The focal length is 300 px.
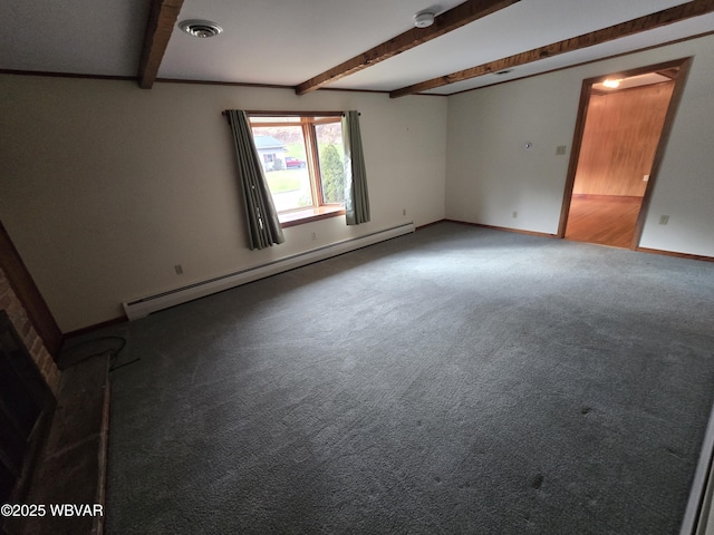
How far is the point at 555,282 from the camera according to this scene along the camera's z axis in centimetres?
306

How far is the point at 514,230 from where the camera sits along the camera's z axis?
192 inches

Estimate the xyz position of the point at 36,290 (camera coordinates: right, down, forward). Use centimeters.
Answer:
(-275, 20, 253)

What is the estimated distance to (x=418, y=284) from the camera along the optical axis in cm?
326

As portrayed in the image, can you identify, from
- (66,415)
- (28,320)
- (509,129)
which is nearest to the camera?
(66,415)

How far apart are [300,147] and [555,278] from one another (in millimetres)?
3780

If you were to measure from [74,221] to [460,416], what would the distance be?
348cm

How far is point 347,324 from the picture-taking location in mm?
2613

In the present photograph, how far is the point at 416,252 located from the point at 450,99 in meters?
2.97

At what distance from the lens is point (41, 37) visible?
1.77 m

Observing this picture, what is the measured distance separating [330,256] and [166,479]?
3210 millimetres

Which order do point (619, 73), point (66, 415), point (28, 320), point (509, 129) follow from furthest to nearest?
point (509, 129)
point (619, 73)
point (28, 320)
point (66, 415)

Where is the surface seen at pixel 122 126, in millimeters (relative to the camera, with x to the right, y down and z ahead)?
(-2142, -1288, 2691)

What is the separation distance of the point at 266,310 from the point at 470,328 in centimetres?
194

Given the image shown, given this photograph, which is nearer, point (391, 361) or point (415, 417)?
point (415, 417)

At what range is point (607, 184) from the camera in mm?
6617

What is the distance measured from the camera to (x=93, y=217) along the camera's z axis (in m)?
2.71

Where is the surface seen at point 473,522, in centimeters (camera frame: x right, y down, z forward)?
(46, 100, 116)

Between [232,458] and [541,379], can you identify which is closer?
[232,458]

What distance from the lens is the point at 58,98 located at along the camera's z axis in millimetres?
2404

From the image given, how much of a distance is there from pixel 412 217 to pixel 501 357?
363 centimetres

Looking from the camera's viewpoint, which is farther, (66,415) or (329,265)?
(329,265)

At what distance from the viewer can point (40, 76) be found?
2316 millimetres
